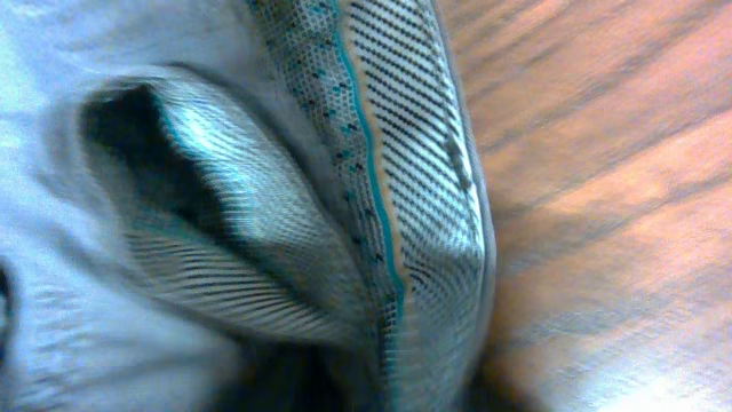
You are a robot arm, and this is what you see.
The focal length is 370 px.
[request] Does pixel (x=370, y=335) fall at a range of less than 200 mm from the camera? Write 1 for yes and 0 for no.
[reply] 1
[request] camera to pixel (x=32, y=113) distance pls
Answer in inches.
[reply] It's about 5.5 in away.
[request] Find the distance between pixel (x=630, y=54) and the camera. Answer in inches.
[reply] The depth is 3.8 in.
